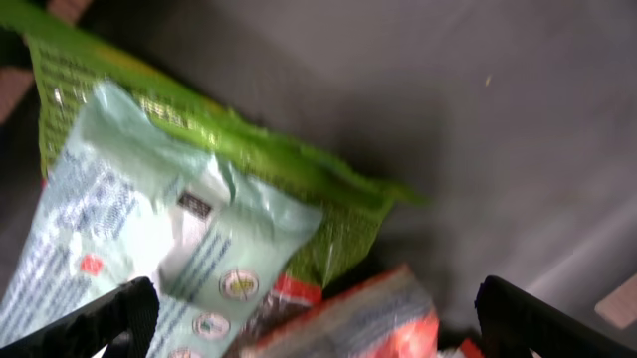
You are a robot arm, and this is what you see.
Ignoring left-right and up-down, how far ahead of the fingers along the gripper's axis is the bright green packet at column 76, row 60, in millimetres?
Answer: 35 millimetres
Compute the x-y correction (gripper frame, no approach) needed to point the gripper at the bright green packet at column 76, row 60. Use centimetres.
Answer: 7.5 centimetres to the left, 6.2 centimetres up
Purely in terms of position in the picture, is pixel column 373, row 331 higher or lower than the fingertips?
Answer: lower
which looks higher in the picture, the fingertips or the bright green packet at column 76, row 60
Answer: the bright green packet at column 76, row 60
